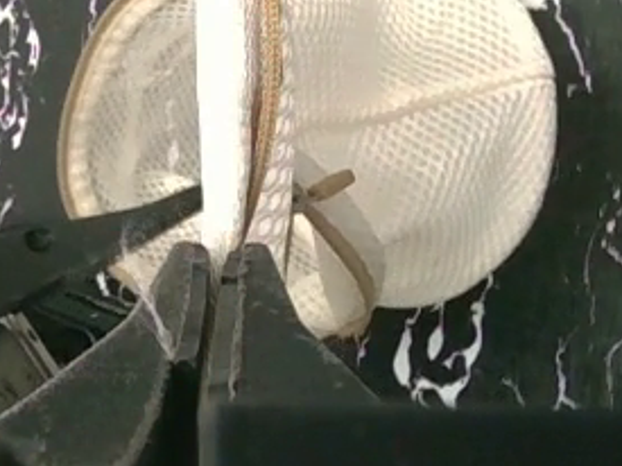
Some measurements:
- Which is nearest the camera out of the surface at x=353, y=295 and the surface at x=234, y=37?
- The surface at x=234, y=37
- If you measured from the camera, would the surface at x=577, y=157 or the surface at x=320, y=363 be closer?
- The surface at x=320, y=363
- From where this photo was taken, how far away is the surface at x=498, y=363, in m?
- 0.433 m
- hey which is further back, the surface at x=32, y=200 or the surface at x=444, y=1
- The surface at x=32, y=200
